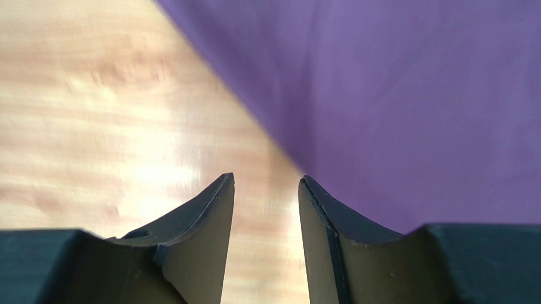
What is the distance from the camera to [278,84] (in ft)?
0.613

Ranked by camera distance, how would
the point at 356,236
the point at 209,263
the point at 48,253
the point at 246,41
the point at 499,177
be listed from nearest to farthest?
the point at 48,253, the point at 356,236, the point at 209,263, the point at 246,41, the point at 499,177

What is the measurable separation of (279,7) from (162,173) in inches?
5.52

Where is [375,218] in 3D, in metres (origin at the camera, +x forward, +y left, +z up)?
(0.210, -0.078, -0.049)

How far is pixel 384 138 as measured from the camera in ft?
0.651

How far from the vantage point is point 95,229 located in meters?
0.211

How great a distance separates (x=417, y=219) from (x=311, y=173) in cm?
8.7

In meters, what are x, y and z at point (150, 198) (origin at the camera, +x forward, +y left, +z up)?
(0.206, 0.089, -0.034)

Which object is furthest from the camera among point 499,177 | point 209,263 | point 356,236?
point 499,177

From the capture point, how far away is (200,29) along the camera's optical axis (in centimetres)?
18.1

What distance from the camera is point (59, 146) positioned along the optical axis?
19.9 cm

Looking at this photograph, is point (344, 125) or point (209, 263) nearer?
point (209, 263)

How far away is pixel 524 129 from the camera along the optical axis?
0.198m

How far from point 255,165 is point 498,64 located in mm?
178

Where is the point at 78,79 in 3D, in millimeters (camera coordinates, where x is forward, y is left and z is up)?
(190, 132, 50)

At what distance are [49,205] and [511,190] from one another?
1.121 ft

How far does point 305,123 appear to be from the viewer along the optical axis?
7.58 inches

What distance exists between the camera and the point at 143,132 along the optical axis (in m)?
0.197

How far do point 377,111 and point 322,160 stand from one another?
5.1 centimetres

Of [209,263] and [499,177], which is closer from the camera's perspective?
[209,263]

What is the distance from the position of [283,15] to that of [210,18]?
4.7 centimetres

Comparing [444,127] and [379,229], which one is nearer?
[379,229]

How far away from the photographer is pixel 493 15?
0.183 m
